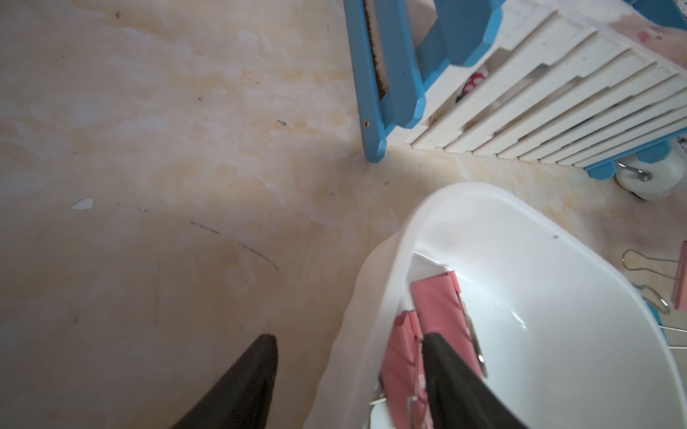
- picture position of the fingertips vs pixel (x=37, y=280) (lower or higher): lower
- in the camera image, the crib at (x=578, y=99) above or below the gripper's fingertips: above
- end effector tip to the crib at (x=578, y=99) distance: 20.0 centimetres
